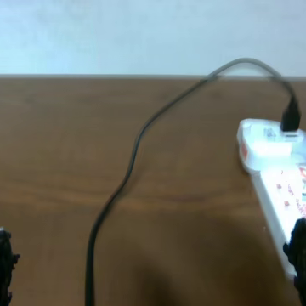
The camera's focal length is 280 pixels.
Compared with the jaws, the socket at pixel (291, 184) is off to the right.
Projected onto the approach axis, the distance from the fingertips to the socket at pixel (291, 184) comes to 0.168 meters.
